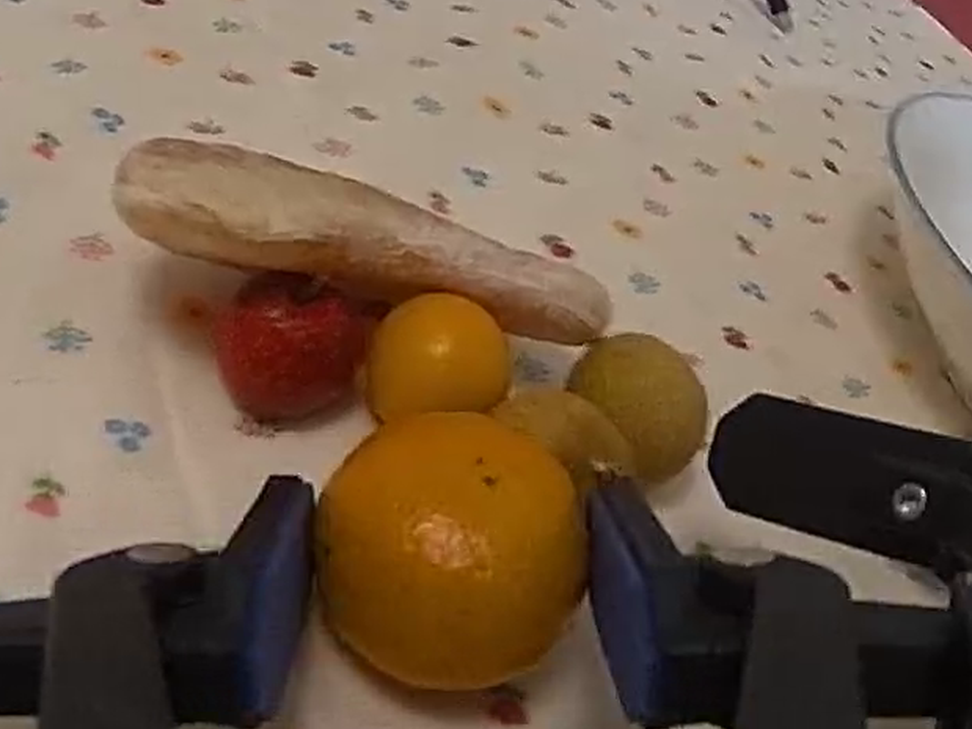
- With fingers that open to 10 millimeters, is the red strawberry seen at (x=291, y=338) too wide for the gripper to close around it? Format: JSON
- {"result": true}
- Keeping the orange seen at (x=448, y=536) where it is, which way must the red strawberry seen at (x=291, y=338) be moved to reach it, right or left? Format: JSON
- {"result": "right"}
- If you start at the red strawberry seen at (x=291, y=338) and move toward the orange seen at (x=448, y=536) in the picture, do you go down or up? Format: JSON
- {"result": "down"}
